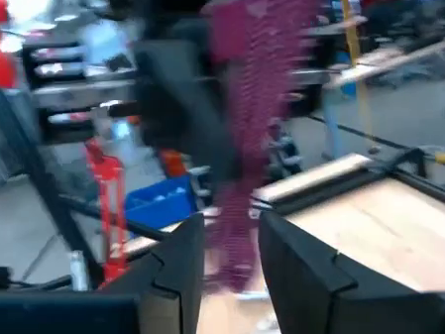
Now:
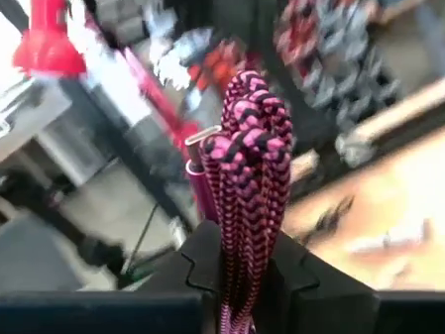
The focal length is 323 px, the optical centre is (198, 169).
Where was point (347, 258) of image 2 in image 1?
[235, 308]
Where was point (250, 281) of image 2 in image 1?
on the gripper
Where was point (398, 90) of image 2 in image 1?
[302, 163]
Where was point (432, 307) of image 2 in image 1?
on the gripper
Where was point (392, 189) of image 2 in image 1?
hidden
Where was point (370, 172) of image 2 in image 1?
hidden
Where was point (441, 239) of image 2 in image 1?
hidden
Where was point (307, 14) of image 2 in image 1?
hidden
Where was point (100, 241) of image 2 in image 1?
out of view
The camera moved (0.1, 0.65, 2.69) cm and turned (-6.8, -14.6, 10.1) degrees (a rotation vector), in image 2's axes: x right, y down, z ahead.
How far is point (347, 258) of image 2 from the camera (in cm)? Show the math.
In image 1: (235, 308)
Lens distortion: small
Without the rotation = (235, 308) rotated by (6.8, 14.6, -10.1) degrees = (341, 257)
Shift in x = 341 - 347 = -6 px, too small to triangulate
Estimated depth ≈ 50.0 cm
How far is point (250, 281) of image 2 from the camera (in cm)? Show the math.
In image 1: it moves with the camera, so can't triangulate
Estimated depth ≈ 7.5 cm
